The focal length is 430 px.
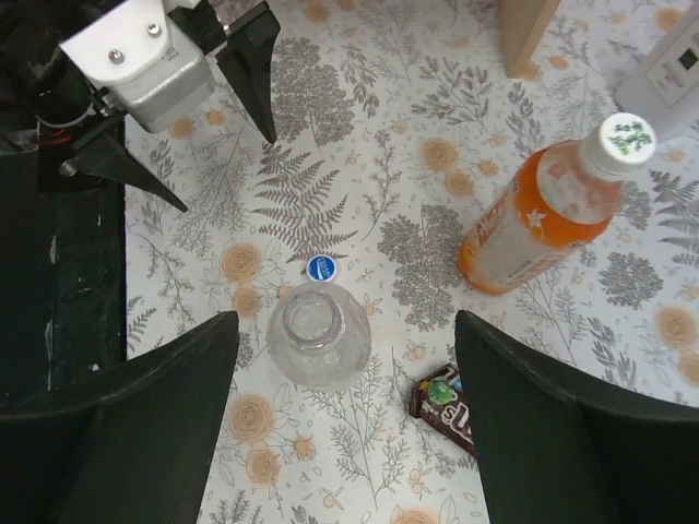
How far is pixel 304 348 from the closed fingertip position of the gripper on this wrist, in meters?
0.06

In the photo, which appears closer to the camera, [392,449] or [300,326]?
[300,326]

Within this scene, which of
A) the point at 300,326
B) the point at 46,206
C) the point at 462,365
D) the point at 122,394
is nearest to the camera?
the point at 122,394

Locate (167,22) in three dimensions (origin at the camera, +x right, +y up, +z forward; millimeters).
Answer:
(-80, 107, 186)

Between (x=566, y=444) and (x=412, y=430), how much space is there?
0.33m

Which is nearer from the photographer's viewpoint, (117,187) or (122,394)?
(122,394)

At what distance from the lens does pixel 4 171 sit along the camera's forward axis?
1.482ft

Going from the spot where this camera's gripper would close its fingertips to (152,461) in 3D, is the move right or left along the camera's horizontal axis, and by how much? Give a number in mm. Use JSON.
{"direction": "left", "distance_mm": 38}

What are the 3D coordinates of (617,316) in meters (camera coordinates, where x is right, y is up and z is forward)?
(0.259, -0.048, 0.411)

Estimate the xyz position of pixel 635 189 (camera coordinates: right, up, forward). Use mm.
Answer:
(304, 82, 452)

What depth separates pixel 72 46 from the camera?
18.0cm

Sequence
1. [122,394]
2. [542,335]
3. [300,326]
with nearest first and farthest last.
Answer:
[122,394], [300,326], [542,335]

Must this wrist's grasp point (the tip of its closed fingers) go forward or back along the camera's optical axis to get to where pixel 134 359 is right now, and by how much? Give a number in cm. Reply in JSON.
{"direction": "back", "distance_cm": 5.0}

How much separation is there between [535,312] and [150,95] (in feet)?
1.21

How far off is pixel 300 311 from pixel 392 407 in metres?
0.22

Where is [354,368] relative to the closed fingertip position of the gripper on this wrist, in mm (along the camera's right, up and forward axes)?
(4, -39, 95)

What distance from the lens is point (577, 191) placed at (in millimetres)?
240

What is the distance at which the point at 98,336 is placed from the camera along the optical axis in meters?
0.41

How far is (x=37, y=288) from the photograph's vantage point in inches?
16.32

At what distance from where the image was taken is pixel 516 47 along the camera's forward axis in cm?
47.0

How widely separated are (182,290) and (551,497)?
391mm

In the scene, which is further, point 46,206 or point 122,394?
point 46,206

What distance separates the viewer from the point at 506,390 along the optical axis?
0.10 metres

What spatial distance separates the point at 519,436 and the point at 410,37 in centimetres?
52.1

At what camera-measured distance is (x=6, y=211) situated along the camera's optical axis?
439mm

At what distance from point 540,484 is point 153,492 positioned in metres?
0.08

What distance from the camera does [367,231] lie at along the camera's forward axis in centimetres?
43.5
